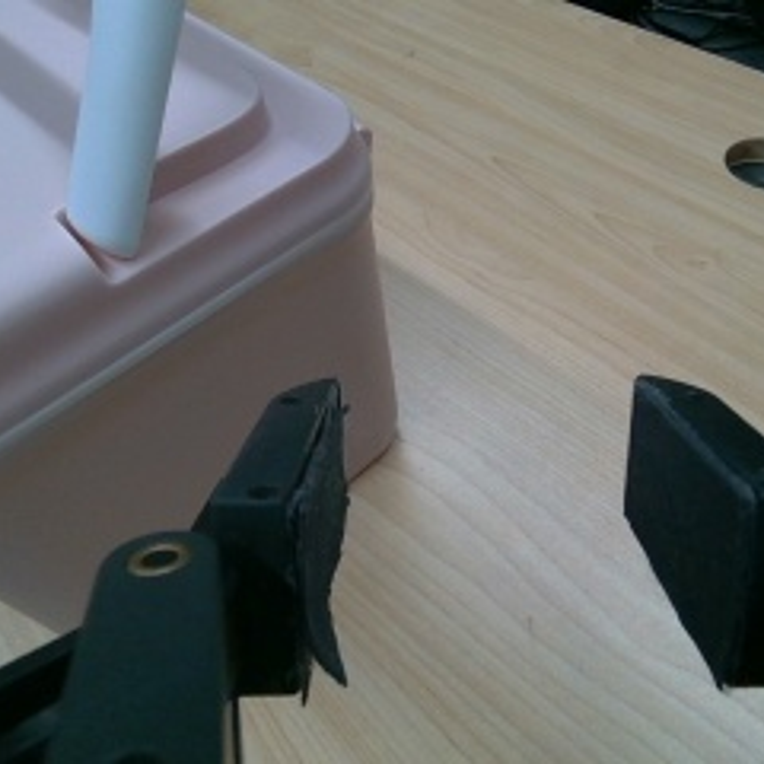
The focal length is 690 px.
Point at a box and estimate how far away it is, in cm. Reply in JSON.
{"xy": [17, 383], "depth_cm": 15.1}
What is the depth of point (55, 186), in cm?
16.4
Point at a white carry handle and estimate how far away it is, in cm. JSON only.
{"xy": [97, 183], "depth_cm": 14.9}
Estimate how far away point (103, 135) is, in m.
0.144
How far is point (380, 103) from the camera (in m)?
0.457
